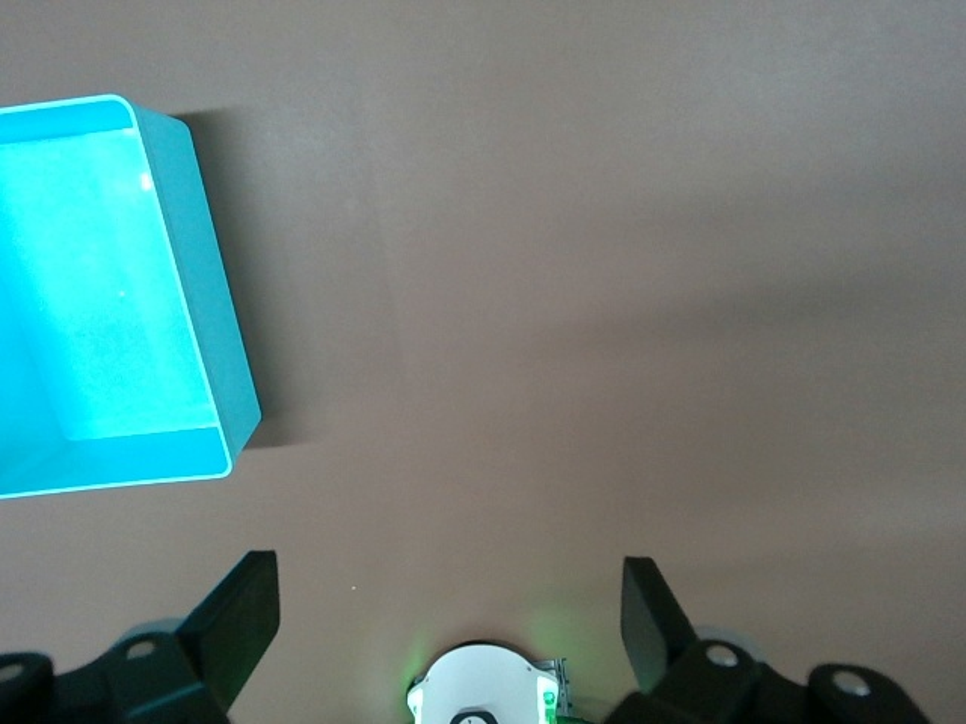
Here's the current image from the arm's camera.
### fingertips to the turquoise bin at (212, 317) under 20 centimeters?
no

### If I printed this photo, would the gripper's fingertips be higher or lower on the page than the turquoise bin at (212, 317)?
lower

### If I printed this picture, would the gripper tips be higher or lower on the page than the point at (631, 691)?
higher

